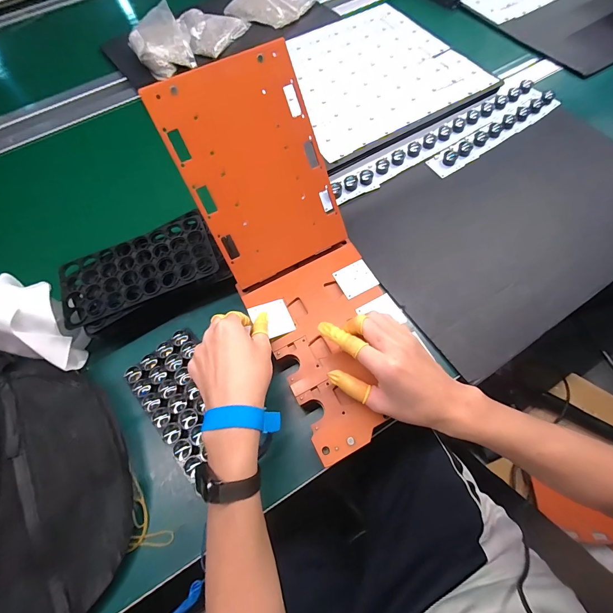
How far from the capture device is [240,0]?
749 millimetres

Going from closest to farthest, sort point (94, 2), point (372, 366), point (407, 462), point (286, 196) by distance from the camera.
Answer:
point (372, 366), point (286, 196), point (407, 462), point (94, 2)

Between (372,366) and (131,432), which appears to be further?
(131,432)

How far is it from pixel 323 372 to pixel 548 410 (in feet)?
2.585

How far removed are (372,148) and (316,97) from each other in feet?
0.549

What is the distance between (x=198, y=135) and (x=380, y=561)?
0.589m

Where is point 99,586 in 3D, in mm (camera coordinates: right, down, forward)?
(-205, 277, 337)

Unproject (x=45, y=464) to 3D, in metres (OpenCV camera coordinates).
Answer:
(-0.279, 0.167, 0.359)

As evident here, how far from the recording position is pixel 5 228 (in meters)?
0.746

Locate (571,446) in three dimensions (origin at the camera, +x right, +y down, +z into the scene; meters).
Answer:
(0.269, 0.142, 0.334)

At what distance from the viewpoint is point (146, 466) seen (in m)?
0.392

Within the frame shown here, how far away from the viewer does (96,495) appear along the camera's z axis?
36.2 cm

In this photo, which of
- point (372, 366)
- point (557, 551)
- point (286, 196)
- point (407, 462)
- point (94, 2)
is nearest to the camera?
point (372, 366)

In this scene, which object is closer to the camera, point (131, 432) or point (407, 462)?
point (131, 432)

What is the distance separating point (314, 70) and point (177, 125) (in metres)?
0.455

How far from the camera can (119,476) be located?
0.370m

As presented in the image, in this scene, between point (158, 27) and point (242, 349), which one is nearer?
point (242, 349)

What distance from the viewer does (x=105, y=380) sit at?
1.408ft

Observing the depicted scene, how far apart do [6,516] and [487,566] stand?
560 millimetres

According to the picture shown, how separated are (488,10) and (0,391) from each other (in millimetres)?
1120

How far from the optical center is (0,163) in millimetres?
673

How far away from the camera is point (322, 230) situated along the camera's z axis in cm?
43.4

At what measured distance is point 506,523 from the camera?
469 mm
